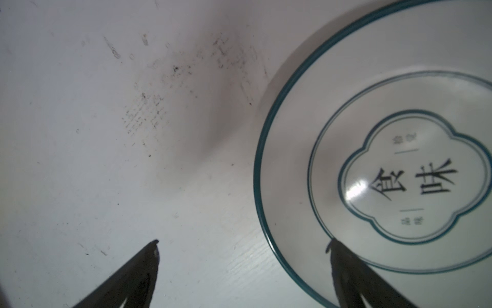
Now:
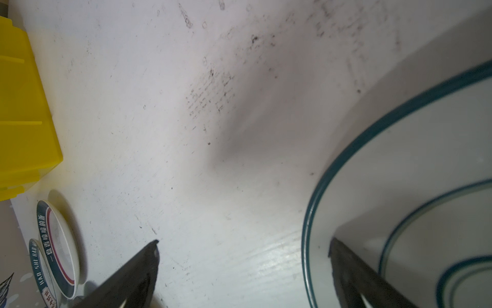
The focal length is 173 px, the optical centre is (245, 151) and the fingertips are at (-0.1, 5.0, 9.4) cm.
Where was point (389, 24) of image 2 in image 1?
[259, 61]
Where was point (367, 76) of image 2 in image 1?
[253, 93]
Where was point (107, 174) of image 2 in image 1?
[35, 209]
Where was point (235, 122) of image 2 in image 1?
[170, 134]
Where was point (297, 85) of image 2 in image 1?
[212, 102]
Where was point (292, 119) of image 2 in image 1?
[213, 127]
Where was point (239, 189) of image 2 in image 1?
[181, 189]
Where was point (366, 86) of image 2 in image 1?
[253, 100]
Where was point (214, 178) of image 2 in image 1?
[159, 185]
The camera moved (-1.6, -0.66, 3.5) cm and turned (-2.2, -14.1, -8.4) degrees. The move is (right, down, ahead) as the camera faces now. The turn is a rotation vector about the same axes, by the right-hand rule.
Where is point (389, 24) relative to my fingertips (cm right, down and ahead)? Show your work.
Same point in image 1: (259, 61)
Lens distortion: small
Without the rotation = (259, 61) rotated by (2.2, 14.1, 8.4) degrees = (319, 53)
Parallax in x = 319 − 389 = -70 px
Pixels from centre = 319 − 245 = 74 px
Depth = (focal length × move right − pixels from centre × move ahead) ÷ parallax = (173 × (-1.6) − 74 × 3.5) ÷ (-70) = (-276.8 − 259) ÷ (-70) = -535.8 ÷ (-70) = 7.7 cm
Right of the camera ≈ 6.4 cm
Down from the camera ≈ -5.3 cm
From the fingertips = (right, down, depth) − fingertips = (6.4, -5.3, 7.7) − (-0.1, 5.0, 9.4) = (6.5, -10.3, -1.7) cm
Would closing now pinch that exact spot? no
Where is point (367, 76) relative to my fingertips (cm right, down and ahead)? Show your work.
Same point in image 1: (253, 93)
Lens distortion: small
Without the rotation = (253, 93) rotated by (2.2, 14.1, 8.4) degrees = (307, 88)
Parallax in x = 307 − 367 = -60 px
Pixels from centre = 307 − 245 = 62 px
Depth = (focal length × move right − pixels from centre × move ahead) ÷ parallax = (173 × (-1.6) − 62 × 3.5) ÷ (-60) = (-276.8 − 217) ÷ (-60) = -493.8 ÷ (-60) = 8.2 cm
Right of the camera ≈ 5.8 cm
Down from the camera ≈ -3.4 cm
From the fingertips = (right, down, depth) − fingertips = (5.8, -3.4, 8.2) − (-0.1, 5.0, 9.4) = (5.9, -8.4, -1.2) cm
Would closing now pinch that exact spot? no
